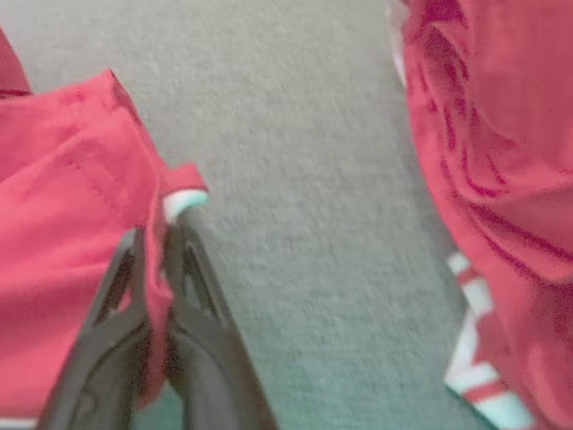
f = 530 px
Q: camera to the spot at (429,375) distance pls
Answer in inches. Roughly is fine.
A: That's 5 in.
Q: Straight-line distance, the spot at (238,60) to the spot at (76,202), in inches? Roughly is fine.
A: It comes to 5 in.
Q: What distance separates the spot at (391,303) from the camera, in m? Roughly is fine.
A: Its depth is about 0.15 m.
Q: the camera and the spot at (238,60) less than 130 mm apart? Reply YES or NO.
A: NO.
